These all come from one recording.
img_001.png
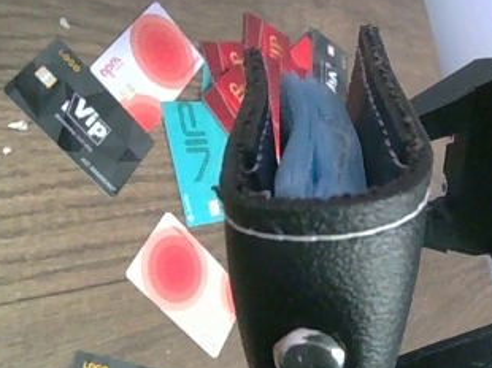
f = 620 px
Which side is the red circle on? left
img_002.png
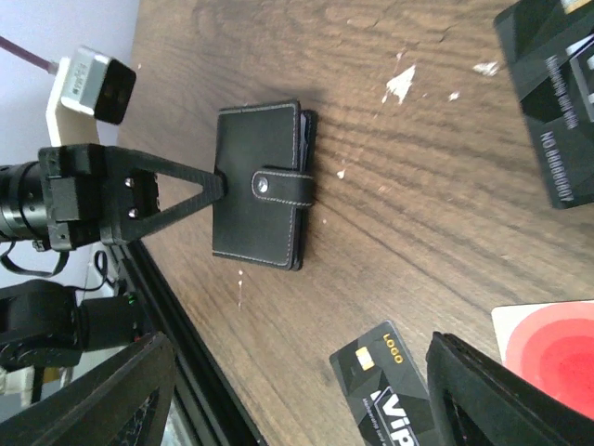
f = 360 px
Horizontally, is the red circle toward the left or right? right
